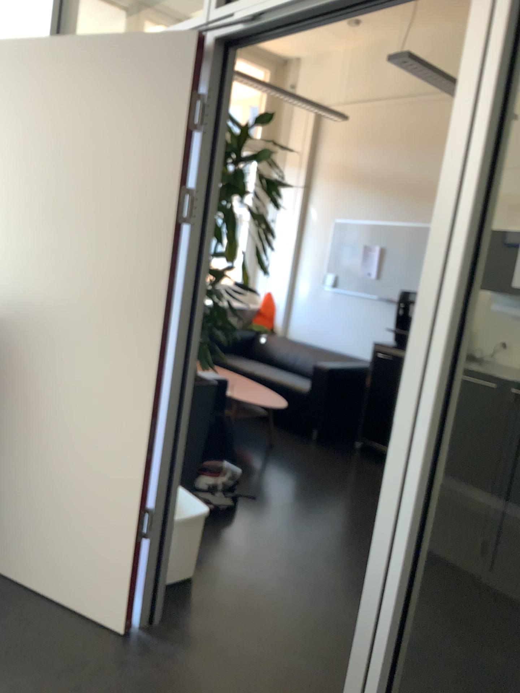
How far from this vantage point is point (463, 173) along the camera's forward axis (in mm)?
1206

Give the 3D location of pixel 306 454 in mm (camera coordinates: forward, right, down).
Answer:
(4449, 341, 838)

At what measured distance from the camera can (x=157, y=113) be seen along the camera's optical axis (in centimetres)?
193

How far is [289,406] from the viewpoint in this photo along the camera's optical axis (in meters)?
4.83

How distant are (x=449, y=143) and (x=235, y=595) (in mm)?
2005

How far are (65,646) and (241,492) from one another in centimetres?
160

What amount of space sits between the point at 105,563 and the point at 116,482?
12.4 inches

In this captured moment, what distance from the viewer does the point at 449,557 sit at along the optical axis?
313 centimetres

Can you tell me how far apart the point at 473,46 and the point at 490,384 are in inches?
122

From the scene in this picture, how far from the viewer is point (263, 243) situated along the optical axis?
2.97 meters

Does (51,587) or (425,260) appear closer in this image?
(425,260)

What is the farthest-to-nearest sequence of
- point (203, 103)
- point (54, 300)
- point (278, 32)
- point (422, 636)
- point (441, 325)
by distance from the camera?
point (422, 636) > point (54, 300) > point (203, 103) > point (278, 32) > point (441, 325)

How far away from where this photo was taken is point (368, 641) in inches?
54.0

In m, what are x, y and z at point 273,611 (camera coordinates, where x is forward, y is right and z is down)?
(2.40, 0.05, 1.10)

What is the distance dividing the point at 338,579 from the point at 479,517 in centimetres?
106

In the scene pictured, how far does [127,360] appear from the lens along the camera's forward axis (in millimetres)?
2051

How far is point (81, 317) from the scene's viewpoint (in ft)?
6.97

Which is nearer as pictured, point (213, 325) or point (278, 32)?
point (278, 32)

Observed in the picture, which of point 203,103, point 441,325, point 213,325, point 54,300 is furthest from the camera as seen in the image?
point 213,325

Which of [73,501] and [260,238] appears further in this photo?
[260,238]

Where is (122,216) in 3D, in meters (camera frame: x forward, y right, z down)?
(2.02, -0.48, -0.44)

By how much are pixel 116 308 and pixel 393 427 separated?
44.6 inches

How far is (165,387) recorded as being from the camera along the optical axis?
205 centimetres
